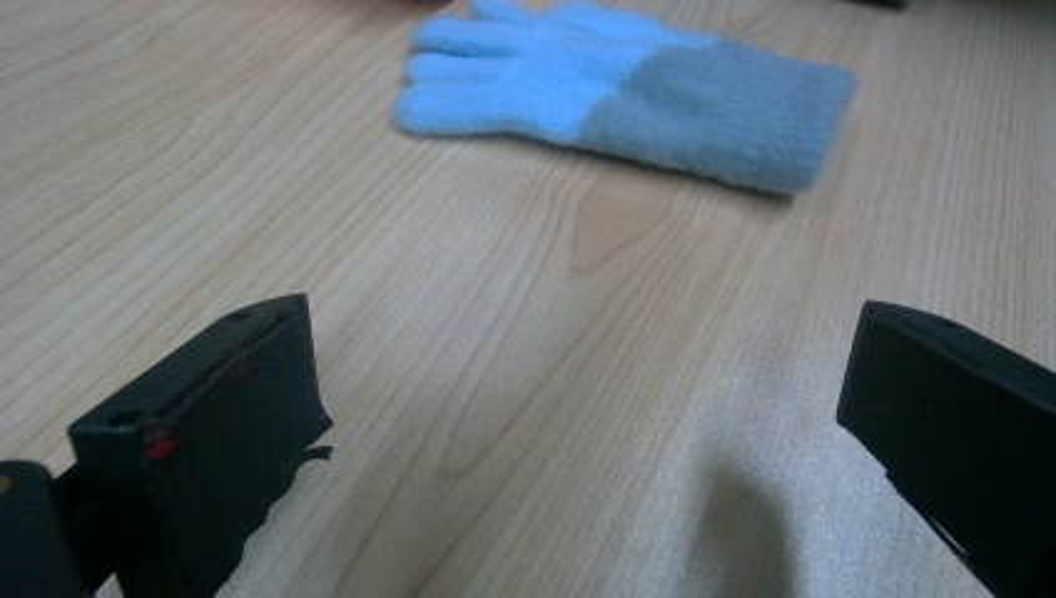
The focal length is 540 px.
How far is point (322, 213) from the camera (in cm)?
14.5
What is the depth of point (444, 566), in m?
0.097
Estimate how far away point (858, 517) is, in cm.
10.3
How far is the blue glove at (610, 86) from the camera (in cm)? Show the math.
True size ≈ 12.8 cm
Opposite edges: (418, 55), (838, 124)
Apparent size = √((838 - 418)² + (124 - 55)²) = 426 px
Depth = focal length × true size / apparent size = 540 × 12.8 / 426 = 16.2 cm
